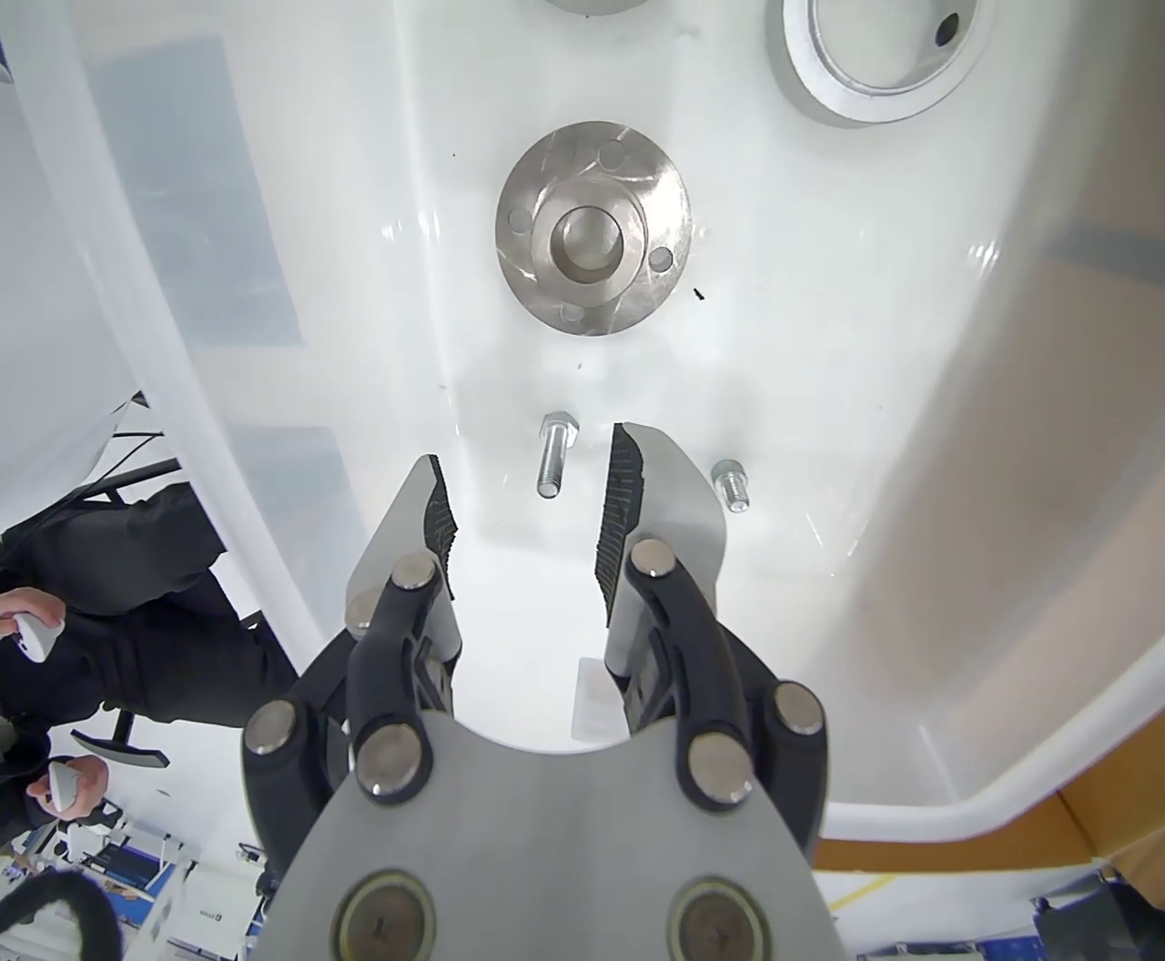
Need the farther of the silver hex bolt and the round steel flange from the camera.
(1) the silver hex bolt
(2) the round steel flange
(1) the silver hex bolt
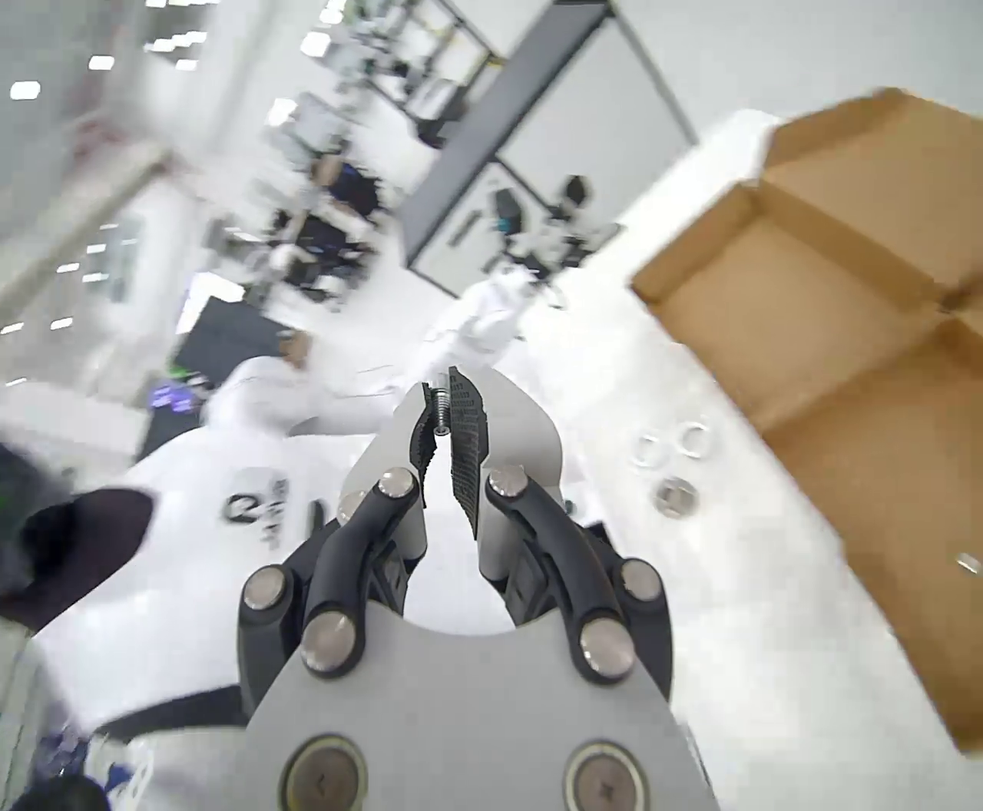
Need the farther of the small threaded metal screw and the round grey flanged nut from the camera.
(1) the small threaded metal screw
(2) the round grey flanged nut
(2) the round grey flanged nut
